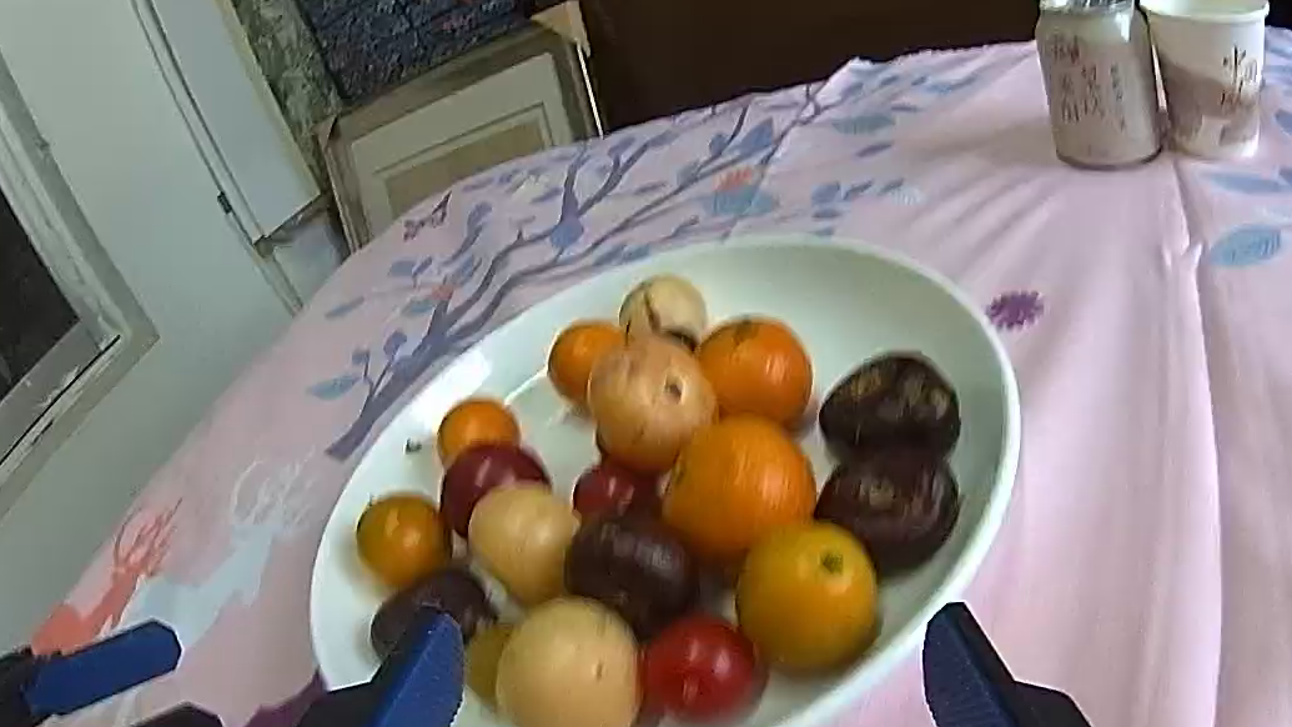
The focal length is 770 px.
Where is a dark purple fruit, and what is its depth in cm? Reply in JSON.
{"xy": [632, 572], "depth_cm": 20.3}
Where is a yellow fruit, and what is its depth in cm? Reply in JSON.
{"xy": [567, 672], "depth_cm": 18.2}
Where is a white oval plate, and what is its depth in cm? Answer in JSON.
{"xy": [954, 329], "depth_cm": 25.4}
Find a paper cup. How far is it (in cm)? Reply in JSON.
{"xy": [1210, 66], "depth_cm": 29.2}
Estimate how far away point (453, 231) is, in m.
0.64
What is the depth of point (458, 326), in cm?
47.3
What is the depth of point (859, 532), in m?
0.21
